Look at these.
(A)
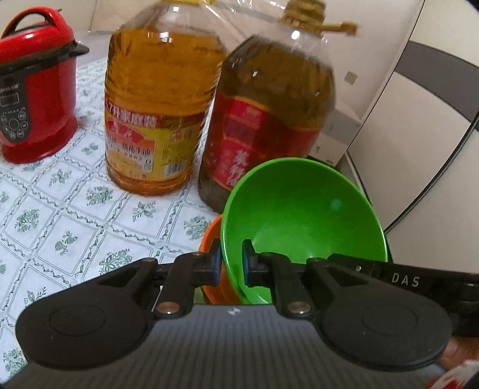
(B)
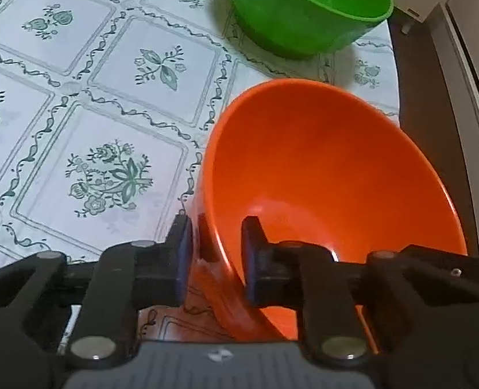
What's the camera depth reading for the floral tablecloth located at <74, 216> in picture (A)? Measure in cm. 27.2 cm
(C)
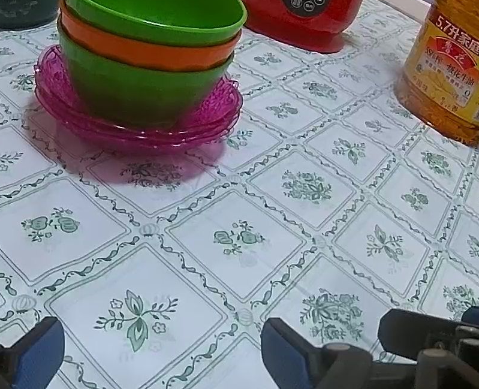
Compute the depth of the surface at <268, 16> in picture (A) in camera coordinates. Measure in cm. 110.9 cm
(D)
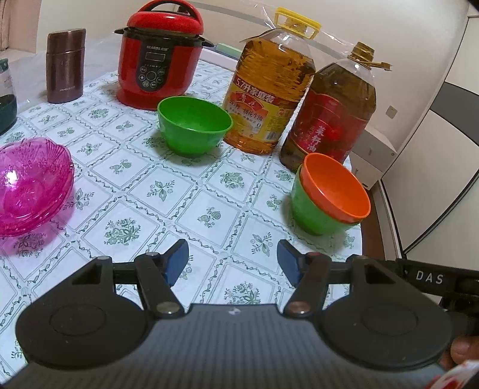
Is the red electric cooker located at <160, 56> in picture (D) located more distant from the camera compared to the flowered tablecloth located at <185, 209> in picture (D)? yes
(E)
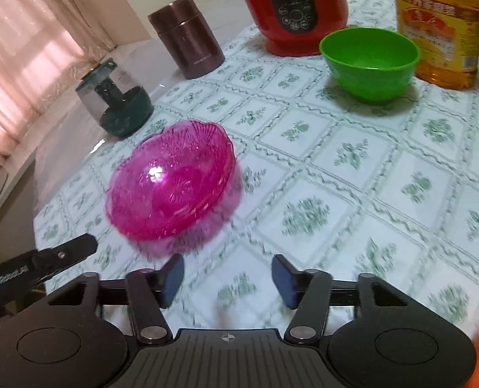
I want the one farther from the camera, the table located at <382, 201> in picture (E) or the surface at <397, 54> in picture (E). the surface at <397, 54> in picture (E)
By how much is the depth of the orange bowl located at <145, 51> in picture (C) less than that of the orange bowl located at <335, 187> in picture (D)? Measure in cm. 12.8 cm
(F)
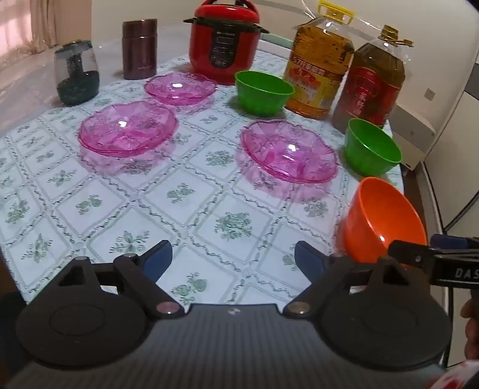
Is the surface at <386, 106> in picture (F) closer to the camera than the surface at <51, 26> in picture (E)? yes
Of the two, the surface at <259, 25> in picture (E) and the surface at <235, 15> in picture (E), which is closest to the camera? the surface at <259, 25> in picture (E)
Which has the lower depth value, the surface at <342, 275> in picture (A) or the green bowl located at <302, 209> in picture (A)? the surface at <342, 275> in picture (A)
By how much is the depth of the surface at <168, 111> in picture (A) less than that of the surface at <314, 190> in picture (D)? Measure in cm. 5.8 cm
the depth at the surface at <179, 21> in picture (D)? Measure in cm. 39.4 cm
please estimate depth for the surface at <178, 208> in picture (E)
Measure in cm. 32.1 cm
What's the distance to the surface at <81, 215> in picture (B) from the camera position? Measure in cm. 20.6 cm
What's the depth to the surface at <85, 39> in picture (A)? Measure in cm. 91.2 cm
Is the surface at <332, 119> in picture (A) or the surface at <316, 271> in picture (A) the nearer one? the surface at <316, 271> in picture (A)
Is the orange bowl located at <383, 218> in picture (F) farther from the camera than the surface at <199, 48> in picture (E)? no
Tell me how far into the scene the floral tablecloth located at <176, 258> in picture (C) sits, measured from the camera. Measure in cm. 29.2 cm
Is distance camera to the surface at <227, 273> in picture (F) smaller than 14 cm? no
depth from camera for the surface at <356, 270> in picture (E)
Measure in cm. 20.5 cm
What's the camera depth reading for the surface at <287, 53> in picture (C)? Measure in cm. 63.2 cm
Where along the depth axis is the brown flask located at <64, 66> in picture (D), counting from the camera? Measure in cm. 36.9 cm
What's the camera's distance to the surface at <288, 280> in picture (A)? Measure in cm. 7.9 cm
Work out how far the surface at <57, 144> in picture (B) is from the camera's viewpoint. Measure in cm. 21.9 cm
